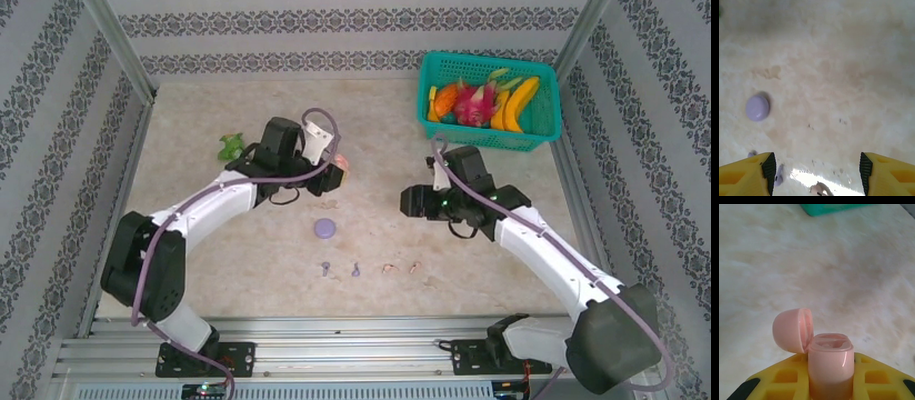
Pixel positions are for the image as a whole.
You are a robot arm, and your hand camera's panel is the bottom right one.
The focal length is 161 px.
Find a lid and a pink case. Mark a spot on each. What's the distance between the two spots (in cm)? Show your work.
Lid: at (793, 329), depth ≈ 8.0 cm
Pink case: at (830, 359), depth ≈ 6.9 cm
Difference across the image ≈ 2.2 cm
Depth difference = 8.0 − 6.9 = 1.1 cm
Distance = √(difference across the image² + depth difference²) = √(2.2² + 1.1²) = 2.5 cm
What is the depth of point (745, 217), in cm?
29.1
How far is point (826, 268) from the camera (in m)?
0.310
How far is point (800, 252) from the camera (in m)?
0.303
